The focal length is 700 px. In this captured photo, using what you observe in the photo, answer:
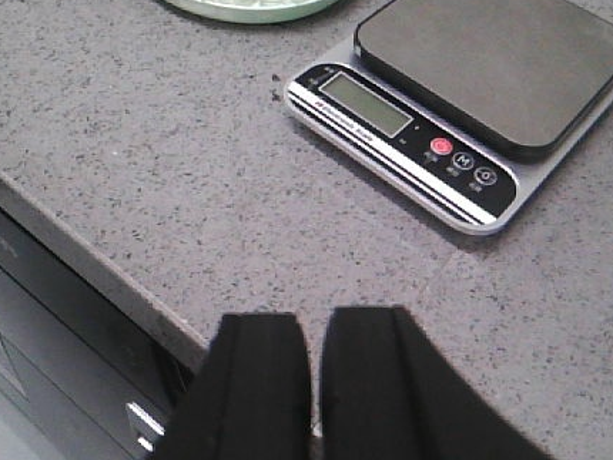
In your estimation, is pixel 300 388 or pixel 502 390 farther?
pixel 502 390

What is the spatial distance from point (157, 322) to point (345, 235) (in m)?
0.105

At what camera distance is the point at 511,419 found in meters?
0.324

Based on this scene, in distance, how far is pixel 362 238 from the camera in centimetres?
37.1

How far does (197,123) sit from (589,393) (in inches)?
9.74

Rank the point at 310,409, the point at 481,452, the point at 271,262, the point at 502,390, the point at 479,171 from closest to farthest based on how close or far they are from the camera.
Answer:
1. the point at 481,452
2. the point at 310,409
3. the point at 502,390
4. the point at 271,262
5. the point at 479,171

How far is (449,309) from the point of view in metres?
0.353

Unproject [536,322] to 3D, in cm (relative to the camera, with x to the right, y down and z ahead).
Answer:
(11.3, 4.5, 35.4)

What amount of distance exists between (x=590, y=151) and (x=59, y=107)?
317mm

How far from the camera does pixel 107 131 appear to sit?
0.393m

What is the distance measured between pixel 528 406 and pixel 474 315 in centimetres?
4.8

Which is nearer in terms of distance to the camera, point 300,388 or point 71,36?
point 300,388

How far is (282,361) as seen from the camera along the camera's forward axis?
9.9 centimetres

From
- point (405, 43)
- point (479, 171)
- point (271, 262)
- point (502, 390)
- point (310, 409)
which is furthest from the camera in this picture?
point (405, 43)

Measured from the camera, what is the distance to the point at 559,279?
0.370m

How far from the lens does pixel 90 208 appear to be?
36.2 centimetres

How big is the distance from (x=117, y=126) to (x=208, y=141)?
0.053 m

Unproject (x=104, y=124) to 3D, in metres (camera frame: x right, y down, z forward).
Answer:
(-0.115, -0.060, 0.395)

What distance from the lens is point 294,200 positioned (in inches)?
14.97

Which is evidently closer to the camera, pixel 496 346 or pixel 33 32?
pixel 496 346

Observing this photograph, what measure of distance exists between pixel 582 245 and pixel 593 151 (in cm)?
7.6

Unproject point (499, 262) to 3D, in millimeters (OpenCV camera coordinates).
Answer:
(101, 17, 372)

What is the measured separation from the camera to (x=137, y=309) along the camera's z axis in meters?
0.349
